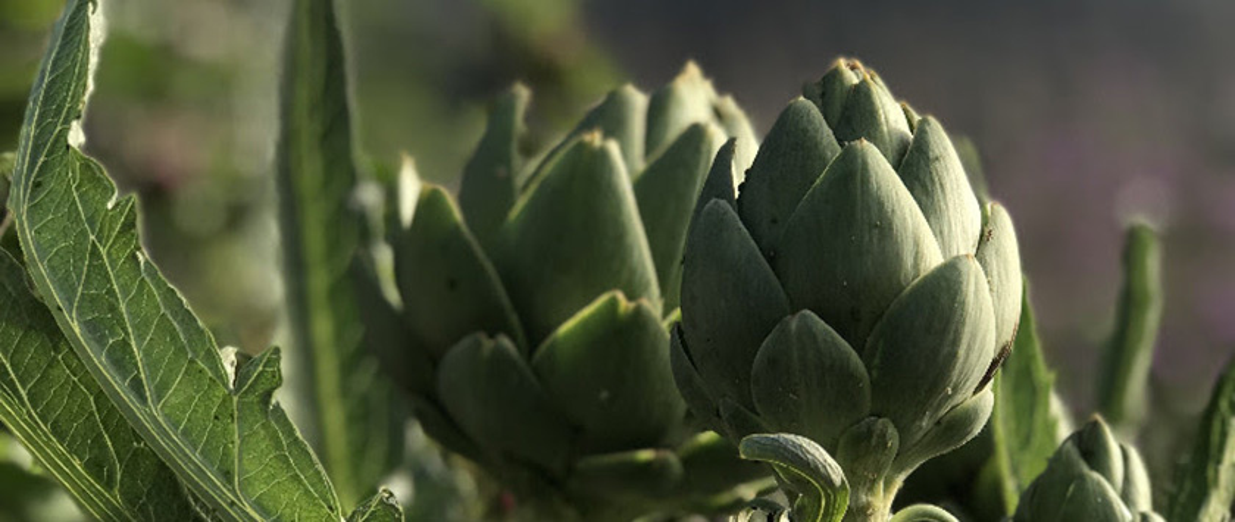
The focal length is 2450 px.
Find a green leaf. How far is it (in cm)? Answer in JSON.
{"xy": [1022, 412], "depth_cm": 61.3}
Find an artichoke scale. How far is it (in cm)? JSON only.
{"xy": [575, 238], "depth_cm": 60.9}
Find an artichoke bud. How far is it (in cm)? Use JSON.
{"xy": [847, 284], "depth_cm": 49.4}
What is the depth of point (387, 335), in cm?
65.1
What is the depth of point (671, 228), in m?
0.61
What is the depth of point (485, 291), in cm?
61.7
